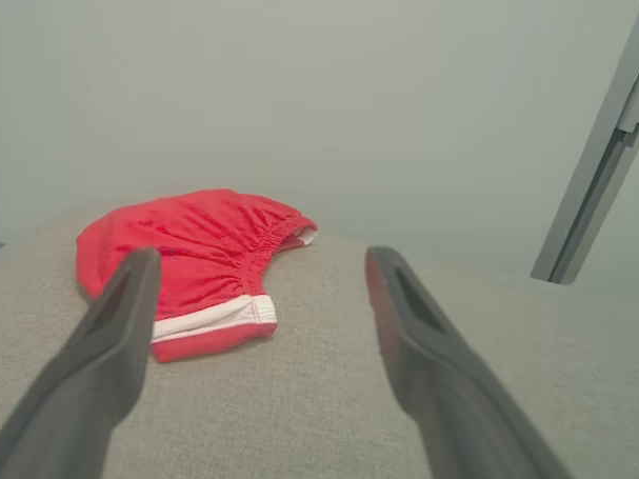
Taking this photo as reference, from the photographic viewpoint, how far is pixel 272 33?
2.357 feet

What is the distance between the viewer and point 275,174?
2.647ft

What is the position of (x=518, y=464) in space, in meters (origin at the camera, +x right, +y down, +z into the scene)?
(0.023, 0.027, 0.063)

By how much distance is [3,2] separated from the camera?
73.0 cm

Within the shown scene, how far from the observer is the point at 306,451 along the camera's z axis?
0.264 metres

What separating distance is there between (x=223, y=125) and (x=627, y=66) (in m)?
0.561

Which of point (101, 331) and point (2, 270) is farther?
point (2, 270)

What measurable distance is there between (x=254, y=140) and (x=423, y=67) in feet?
0.871

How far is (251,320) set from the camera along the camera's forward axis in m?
0.323

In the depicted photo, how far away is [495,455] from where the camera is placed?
0.065 m

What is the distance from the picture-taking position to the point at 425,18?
27.41 inches

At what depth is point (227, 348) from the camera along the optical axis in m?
0.321

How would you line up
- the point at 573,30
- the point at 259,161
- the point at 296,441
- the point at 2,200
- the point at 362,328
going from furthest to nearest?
the point at 2,200 > the point at 259,161 > the point at 573,30 > the point at 362,328 > the point at 296,441

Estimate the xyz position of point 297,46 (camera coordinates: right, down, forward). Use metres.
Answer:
(-0.031, -0.271, 0.723)

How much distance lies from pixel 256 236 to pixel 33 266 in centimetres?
18.0

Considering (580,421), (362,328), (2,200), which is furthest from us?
(2,200)

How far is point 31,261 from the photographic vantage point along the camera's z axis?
1.279ft

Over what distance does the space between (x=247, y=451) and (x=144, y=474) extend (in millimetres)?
51

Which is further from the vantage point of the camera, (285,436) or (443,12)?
(443,12)

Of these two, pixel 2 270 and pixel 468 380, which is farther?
pixel 2 270

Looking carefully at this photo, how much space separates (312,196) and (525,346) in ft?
1.568

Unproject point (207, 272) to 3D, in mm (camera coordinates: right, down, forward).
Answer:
(-76, 23, 347)

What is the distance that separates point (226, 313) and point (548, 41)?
1.984ft
